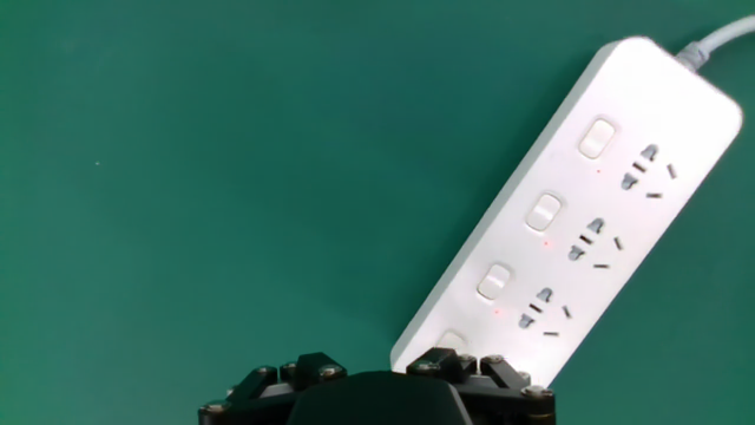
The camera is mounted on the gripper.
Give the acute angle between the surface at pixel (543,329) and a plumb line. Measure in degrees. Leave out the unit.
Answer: 88
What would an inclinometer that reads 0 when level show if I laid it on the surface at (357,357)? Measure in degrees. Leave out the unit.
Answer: 0
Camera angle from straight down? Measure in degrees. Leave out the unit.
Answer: 10
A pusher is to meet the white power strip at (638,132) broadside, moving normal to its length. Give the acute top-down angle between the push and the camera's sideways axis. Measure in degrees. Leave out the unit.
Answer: 35
